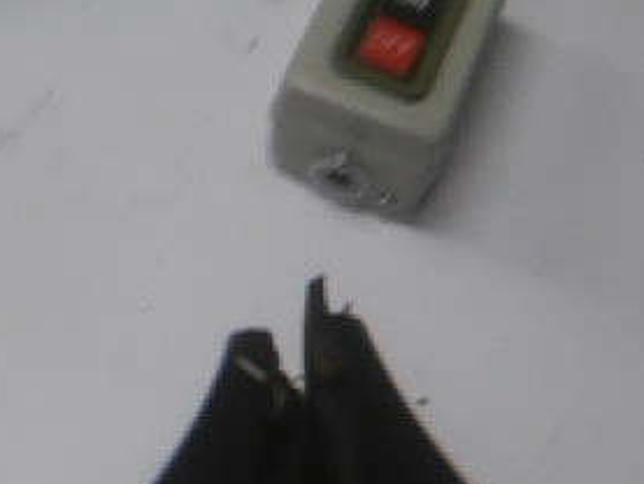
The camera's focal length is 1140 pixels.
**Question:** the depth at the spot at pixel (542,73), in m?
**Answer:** 0.431 m.

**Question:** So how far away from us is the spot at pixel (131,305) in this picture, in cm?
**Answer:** 36.5 cm.

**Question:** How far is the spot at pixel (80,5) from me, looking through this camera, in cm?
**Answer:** 41.4 cm.

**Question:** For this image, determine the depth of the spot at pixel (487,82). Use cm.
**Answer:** 42.4 cm.

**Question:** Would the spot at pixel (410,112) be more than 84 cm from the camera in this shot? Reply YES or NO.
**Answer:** NO.

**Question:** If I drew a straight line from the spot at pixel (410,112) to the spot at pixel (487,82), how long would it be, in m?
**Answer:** 0.083 m.

